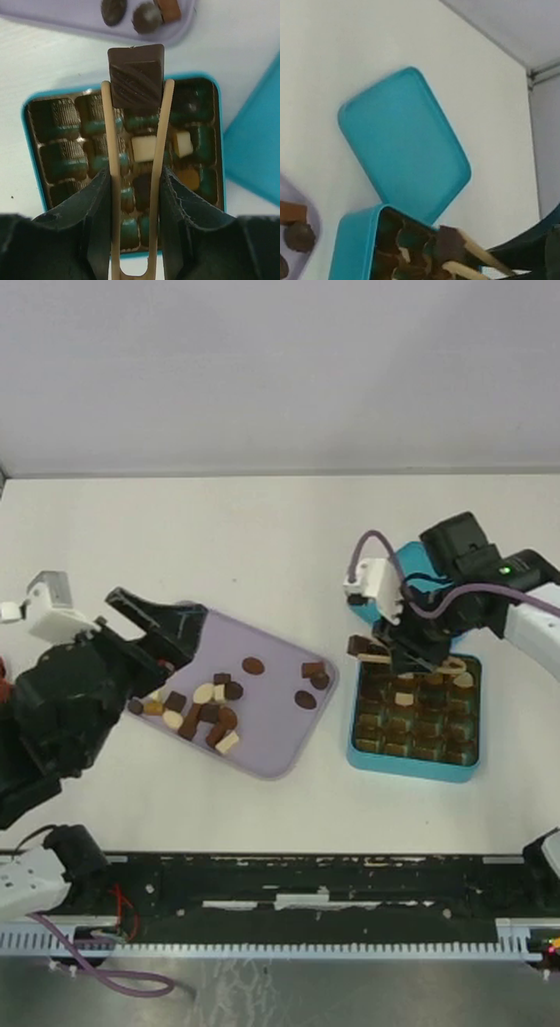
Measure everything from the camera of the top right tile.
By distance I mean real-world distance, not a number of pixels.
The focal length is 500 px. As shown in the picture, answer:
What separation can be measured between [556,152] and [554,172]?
0.043 metres

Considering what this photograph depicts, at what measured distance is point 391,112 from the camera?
0.640 metres

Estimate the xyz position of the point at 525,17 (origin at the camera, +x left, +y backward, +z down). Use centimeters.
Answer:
(-18.8, -90.6, -21.8)

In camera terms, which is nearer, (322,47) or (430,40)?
(322,47)

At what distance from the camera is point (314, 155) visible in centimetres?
52.8

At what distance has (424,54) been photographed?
743 mm

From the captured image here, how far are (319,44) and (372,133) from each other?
0.396 feet

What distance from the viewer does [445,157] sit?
70.3 centimetres

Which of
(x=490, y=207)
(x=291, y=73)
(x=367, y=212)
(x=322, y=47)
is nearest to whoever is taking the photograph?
(x=367, y=212)

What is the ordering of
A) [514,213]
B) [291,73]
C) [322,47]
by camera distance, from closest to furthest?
[291,73], [322,47], [514,213]

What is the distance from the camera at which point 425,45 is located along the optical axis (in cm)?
75.3

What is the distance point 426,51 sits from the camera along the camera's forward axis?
2.453 ft

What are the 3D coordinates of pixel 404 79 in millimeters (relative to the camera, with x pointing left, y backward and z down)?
(21, -681, -82)

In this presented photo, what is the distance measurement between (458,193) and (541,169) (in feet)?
1.161

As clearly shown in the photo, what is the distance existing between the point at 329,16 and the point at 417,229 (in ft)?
0.913

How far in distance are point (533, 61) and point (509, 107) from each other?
17.8 cm

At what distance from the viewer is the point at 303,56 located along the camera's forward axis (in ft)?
1.835

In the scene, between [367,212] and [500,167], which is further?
[500,167]

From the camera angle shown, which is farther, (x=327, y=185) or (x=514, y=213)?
(x=514, y=213)

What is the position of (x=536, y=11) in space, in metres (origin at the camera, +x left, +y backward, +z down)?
(-0.206, -0.894, -0.225)

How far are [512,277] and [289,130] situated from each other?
0.887 feet

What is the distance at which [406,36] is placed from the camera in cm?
72.2

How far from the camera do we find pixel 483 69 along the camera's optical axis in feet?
2.856
